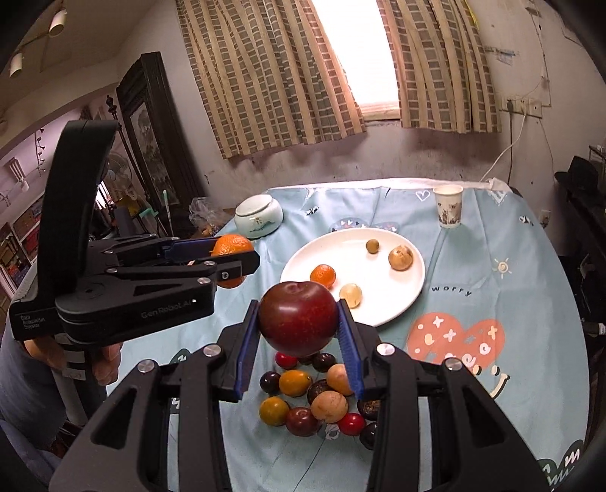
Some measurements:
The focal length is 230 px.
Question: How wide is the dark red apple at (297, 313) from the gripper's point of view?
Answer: 3.6 centimeters

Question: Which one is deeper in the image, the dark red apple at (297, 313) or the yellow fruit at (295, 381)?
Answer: the yellow fruit

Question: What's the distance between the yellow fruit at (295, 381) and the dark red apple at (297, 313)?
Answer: 21.8 centimeters

